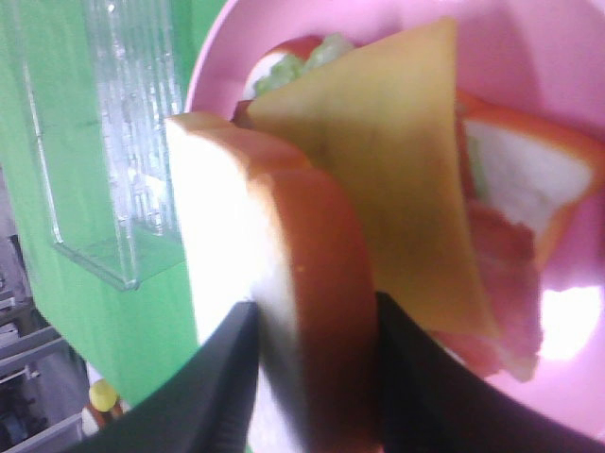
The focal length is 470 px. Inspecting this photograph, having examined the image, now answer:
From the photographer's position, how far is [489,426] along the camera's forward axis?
0.213 ft

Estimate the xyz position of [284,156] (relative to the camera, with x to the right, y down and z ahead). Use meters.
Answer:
(-0.004, -0.013, 0.113)

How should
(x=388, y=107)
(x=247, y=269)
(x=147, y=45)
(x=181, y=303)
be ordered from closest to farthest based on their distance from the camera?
(x=247, y=269) < (x=388, y=107) < (x=147, y=45) < (x=181, y=303)

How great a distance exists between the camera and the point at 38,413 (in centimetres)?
341.8

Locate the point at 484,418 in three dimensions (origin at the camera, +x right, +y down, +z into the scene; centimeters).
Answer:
(2.6, 2.9, 6.7)

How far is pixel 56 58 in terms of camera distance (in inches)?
15.32

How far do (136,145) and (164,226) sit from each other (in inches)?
2.30

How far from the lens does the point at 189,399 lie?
0.075 m

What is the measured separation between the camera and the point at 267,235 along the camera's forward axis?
9.7cm

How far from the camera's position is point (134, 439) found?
6.4 cm

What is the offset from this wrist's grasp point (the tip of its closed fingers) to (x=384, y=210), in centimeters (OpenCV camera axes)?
(2.4, -3.1, 1.7)

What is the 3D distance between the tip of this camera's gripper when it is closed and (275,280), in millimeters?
30

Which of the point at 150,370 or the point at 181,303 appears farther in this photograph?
the point at 150,370

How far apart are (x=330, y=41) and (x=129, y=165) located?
0.216 m

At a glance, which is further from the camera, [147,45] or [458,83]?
[147,45]

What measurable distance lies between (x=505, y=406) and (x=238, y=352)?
0.157 feet

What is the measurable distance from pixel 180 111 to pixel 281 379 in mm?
211

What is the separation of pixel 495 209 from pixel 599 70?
4.3 centimetres

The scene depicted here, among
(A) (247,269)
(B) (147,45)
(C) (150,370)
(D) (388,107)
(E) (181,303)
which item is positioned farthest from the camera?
(C) (150,370)

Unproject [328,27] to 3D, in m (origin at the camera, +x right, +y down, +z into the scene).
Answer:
(0.010, -0.068, 0.178)

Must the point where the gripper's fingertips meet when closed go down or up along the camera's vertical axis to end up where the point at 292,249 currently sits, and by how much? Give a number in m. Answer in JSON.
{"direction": "up", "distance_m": 0.024}

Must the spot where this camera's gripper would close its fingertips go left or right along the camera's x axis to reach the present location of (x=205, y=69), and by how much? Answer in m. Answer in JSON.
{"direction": "left", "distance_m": 0.042}

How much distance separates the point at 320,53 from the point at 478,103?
0.187 ft

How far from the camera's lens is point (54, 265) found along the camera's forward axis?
54.4cm

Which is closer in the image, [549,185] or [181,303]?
[549,185]

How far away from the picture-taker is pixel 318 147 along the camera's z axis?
0.149 meters

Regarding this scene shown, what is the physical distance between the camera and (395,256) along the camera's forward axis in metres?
0.137
